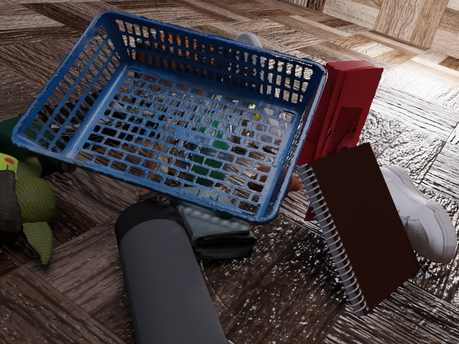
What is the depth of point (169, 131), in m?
0.58
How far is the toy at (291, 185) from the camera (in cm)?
76.9
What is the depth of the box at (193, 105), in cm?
83.9
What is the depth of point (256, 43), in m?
0.89
